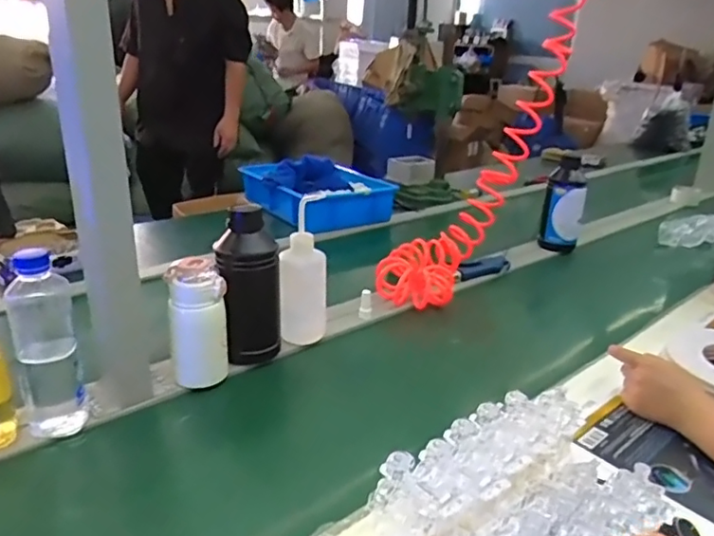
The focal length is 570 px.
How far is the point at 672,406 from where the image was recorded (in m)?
0.70

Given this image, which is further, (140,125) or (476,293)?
(140,125)

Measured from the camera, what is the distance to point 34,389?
67.1 cm

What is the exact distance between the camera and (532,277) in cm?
122.7

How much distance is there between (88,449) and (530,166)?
209.6 cm

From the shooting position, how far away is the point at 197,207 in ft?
7.55

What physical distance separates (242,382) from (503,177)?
2.290 ft

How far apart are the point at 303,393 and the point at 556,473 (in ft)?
1.28

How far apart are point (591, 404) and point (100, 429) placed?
616 millimetres

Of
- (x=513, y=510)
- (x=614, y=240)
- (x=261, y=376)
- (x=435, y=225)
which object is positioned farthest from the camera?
(x=435, y=225)

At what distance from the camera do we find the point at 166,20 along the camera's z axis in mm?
2411

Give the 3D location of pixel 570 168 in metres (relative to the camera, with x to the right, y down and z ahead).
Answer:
(0.479, -0.223, 1.269)

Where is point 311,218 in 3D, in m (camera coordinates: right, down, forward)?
(-0.106, -0.116, 1.354)

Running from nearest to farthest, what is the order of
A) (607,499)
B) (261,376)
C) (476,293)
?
(607,499), (261,376), (476,293)

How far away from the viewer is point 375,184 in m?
1.51

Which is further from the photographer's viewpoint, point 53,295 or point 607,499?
point 53,295

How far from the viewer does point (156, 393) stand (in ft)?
2.44

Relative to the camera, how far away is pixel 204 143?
238.9 centimetres

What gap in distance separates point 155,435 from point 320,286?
29.5cm

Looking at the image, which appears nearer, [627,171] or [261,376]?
[261,376]

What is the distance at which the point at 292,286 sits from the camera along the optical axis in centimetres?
83.4

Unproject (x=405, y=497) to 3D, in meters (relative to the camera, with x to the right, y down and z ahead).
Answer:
(0.044, 0.209, 0.526)

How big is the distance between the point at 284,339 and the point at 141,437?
0.813ft
